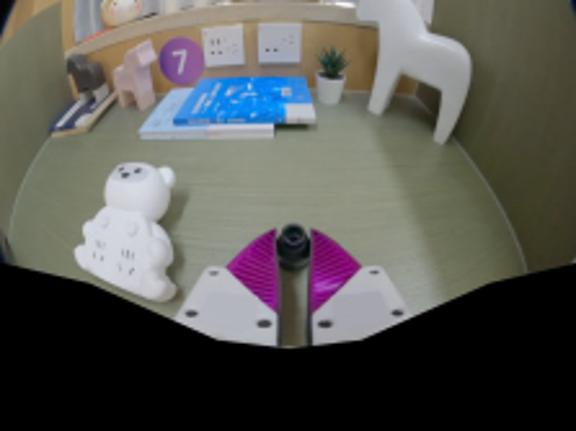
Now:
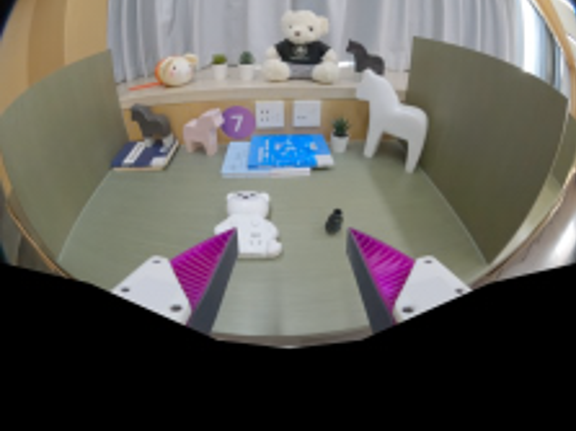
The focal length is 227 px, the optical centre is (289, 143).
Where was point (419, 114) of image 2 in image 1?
[460, 50]
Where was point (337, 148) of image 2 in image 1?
[325, 97]
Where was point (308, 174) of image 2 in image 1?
[271, 135]
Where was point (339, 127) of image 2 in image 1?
[329, 64]
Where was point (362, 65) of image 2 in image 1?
out of view
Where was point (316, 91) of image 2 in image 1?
[294, 10]
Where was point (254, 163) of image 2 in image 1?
[184, 116]
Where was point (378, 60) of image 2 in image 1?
out of view
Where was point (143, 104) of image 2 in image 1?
[80, 52]
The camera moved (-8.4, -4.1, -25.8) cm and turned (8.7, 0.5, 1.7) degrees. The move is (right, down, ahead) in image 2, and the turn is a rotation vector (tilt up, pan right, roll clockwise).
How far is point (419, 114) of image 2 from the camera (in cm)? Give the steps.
Same point in image 1: (460, 50)
Lens distortion: too large to triangulate
Estimated depth ≈ 54.1 cm
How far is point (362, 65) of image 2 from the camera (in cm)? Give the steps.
Same point in image 1: out of view, so can't triangulate
Estimated depth ≈ 72.0 cm
